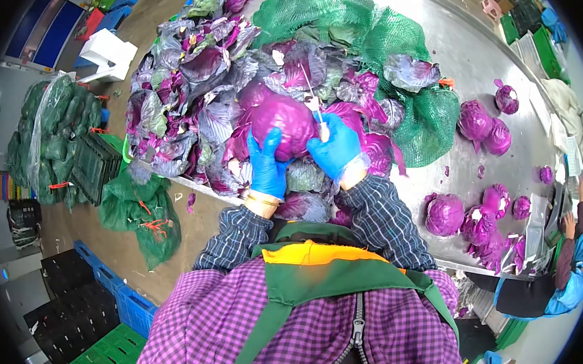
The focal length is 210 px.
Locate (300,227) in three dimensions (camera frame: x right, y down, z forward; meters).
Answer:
(0.019, 0.091, 0.411)

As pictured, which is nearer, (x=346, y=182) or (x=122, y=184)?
(x=346, y=182)

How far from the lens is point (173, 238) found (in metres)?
1.318

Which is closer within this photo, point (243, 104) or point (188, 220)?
point (243, 104)

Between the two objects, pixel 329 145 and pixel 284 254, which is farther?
pixel 329 145

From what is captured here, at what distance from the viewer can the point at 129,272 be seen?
144.9 cm

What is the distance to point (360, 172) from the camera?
0.285 meters

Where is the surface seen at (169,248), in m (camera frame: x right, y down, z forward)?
(-0.861, 0.466, 1.229)

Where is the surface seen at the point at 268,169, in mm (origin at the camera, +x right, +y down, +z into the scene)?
(-37, -20, 337)

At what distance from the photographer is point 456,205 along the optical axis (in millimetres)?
407

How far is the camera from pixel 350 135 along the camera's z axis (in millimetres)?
306

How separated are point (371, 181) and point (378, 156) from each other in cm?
22.7

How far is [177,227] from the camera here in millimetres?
1395

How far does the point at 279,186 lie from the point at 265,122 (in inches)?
4.47

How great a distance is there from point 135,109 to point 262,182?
588mm

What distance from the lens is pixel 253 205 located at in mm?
359

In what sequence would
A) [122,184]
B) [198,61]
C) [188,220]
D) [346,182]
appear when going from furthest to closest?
[188,220]
[122,184]
[198,61]
[346,182]

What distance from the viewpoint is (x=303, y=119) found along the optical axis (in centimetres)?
33.8

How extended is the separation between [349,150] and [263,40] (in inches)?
15.36

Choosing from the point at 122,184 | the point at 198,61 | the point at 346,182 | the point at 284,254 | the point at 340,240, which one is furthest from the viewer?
the point at 122,184

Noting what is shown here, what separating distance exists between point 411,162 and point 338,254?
13.58 inches

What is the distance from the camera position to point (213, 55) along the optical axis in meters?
0.487

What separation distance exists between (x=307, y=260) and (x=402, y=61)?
55.1 cm
